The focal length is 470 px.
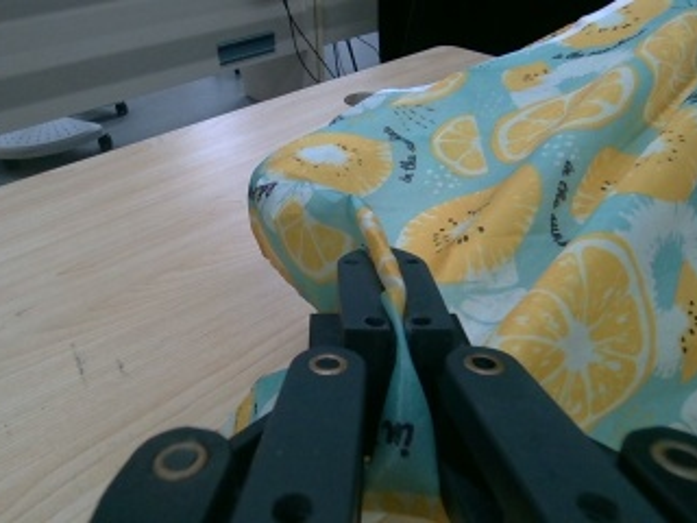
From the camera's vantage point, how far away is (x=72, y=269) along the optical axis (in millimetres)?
353

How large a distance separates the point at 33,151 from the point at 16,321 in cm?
165.4

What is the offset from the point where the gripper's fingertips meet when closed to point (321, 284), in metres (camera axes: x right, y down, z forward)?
(-0.013, -0.001, 0.020)

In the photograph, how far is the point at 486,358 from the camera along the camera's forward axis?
0.073 metres

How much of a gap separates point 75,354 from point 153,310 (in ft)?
0.177

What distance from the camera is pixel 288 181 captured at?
14.0 cm

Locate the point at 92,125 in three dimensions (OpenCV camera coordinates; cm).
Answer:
(-96.6, -51.4, 173.5)

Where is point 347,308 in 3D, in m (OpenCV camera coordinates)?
(0.000, 0.008, 0.085)

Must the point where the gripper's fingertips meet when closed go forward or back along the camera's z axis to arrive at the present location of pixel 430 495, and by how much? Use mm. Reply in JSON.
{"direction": "back", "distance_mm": 40}

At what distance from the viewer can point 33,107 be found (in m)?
1.223

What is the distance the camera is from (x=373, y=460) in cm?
7.8

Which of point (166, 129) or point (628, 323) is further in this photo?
point (166, 129)

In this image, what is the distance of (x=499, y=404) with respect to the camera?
0.204 ft

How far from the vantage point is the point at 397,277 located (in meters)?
0.094

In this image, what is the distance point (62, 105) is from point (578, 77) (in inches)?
56.49

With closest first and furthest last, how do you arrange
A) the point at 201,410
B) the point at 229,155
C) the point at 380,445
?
the point at 380,445
the point at 201,410
the point at 229,155

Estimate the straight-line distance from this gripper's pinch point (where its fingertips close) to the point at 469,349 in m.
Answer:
0.042

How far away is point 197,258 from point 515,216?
279 millimetres

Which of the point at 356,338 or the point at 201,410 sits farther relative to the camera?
the point at 201,410

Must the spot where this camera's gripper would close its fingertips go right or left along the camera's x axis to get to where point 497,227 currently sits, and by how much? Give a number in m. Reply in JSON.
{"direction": "right", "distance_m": 0.036}

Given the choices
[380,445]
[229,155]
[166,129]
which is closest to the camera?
[380,445]

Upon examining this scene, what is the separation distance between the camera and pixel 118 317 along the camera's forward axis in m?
0.313

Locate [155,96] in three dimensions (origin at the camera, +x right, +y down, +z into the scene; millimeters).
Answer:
(-896, -763, 2151)

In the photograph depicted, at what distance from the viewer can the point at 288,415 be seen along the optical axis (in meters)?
0.060

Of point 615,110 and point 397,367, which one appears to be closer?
point 397,367

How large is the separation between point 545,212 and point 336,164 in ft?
0.219

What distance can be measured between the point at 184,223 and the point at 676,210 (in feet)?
1.143
